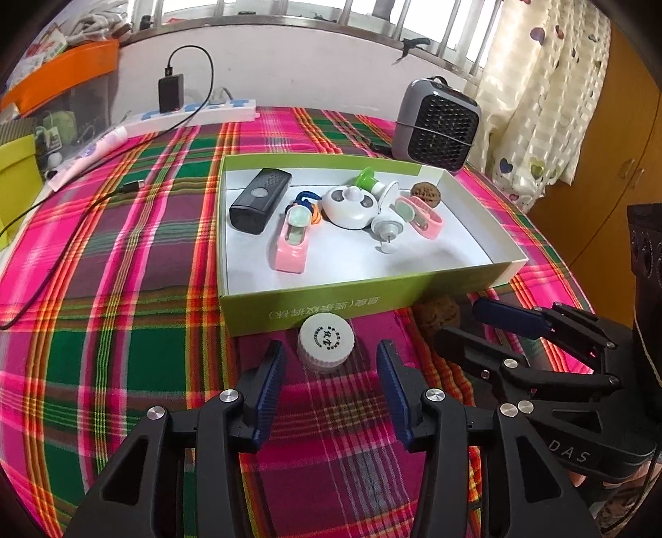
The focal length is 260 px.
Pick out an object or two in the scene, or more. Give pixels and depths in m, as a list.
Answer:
- green box (372, 298): 0.135 m
- plaid desk (124, 331): 0.111 m

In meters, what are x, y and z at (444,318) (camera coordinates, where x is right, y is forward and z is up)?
(0.067, 0.139, -0.022)

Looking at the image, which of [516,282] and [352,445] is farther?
[516,282]

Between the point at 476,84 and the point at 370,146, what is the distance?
1.700 feet

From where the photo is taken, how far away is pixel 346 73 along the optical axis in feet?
1.472

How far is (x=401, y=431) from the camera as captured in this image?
71 millimetres

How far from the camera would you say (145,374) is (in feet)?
0.332

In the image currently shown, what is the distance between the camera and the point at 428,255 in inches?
7.92

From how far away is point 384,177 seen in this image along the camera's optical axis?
0.807 feet

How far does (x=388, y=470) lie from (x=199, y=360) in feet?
0.363

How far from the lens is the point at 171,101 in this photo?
27.7 centimetres

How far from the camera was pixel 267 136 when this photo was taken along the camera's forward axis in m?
0.303

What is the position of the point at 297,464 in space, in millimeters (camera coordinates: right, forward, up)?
(-15, 94, -83)

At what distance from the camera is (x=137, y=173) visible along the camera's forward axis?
20.7 cm

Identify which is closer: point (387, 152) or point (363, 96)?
point (387, 152)

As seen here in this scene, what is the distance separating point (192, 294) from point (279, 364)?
7.5 cm

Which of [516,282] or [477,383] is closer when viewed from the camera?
[477,383]

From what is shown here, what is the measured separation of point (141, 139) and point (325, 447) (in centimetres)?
45.0
